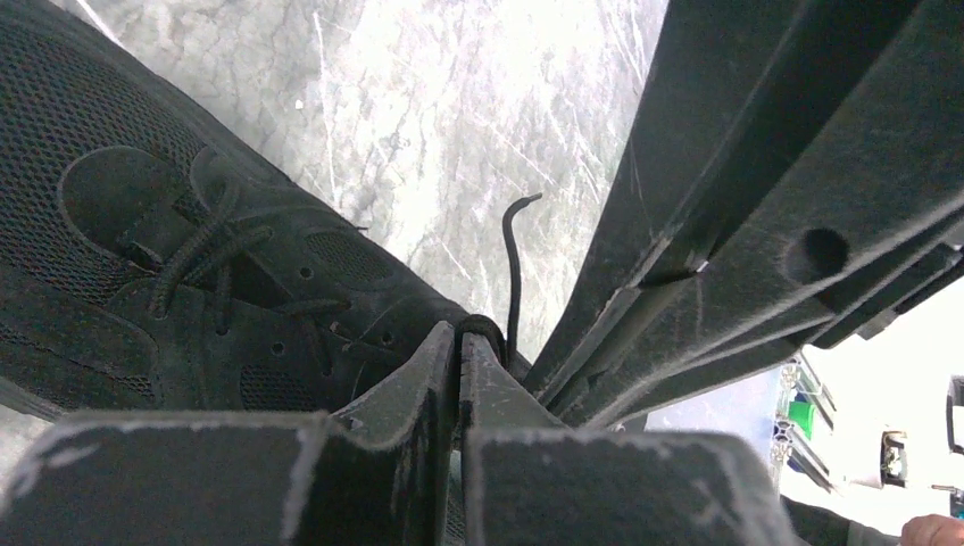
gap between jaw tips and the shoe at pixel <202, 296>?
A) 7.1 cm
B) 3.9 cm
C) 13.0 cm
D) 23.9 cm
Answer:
A) 7.1 cm
